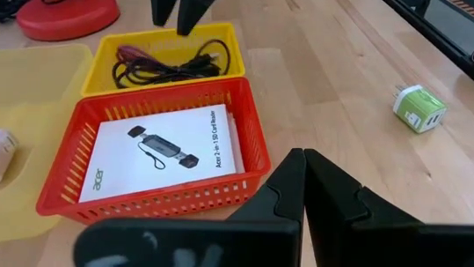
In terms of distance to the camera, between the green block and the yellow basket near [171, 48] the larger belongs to the yellow basket.
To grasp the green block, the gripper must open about five centimetres.
